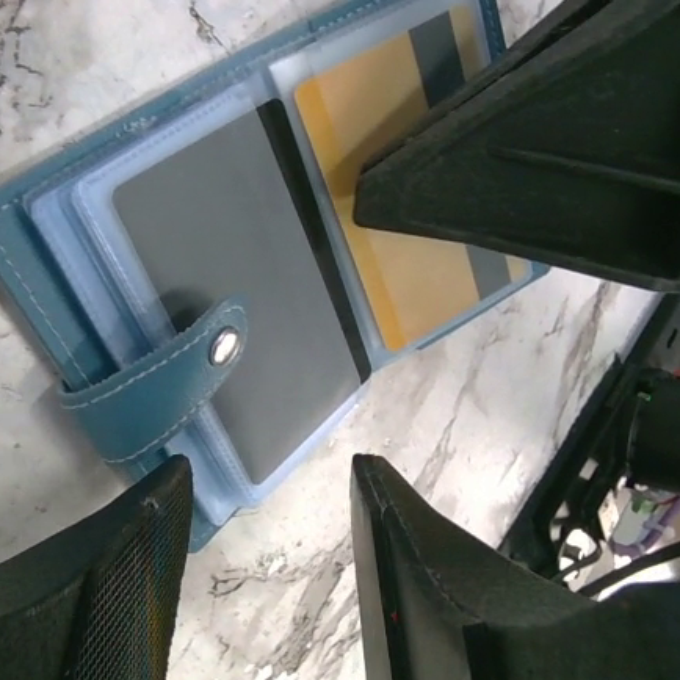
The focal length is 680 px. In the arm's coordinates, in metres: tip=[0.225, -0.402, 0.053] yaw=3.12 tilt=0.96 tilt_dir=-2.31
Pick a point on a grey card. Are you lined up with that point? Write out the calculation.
Grey card: pixel (207, 210)
Going straight down, the gripper lands at: (195, 441)
Gap right in the picture ≈ 0.004 m
Gap up in the picture ≈ 0.056 m
Picture right, in the arm's axes = (cos(yaw), sin(yaw)) = (cos(3.12), sin(3.12)) = (-1.000, 0.022)
Picture up, in the arm's axes = (-sin(yaw), cos(yaw)) = (-0.022, -1.000)
Move = gap right · picture right + gap up · picture up = 0.004 · (-1.000, 0.022) + 0.056 · (-0.022, -1.000) = (-0.005, -0.056) m
New position = tip + move = (0.225, -0.402) + (-0.005, -0.056) = (0.220, -0.458) m
Distance to move = √((-0.005)² + (-0.056)²) = 0.056 m
Lined up (within 0.02 m)? 0.056 ≥ 0.02, so no
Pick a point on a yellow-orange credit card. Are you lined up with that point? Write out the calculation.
Yellow-orange credit card: pixel (364, 101)
Going straight down, the gripper lands at: (195, 441)
Gap right in the picture ≈ 0.051 m
Gap up in the picture ≈ 0.085 m
Picture right, in the arm's axes = (cos(yaw), sin(yaw)) = (cos(3.12), sin(3.12)) = (-1.000, 0.022)
Picture up, in the arm's axes = (-sin(yaw), cos(yaw)) = (-0.022, -1.000)
Move = gap right · picture right + gap up · picture up = 0.051 · (-1.000, 0.022) + 0.085 · (-0.022, -1.000) = (-0.053, -0.084) m
New position = tip + move = (0.225, -0.402) + (-0.053, -0.084) = (0.172, -0.486) m
Distance to move = √((-0.053)² + (-0.084)²) = 0.099 m
Lined up (within 0.02 m)? 0.099 ≥ 0.02, so no
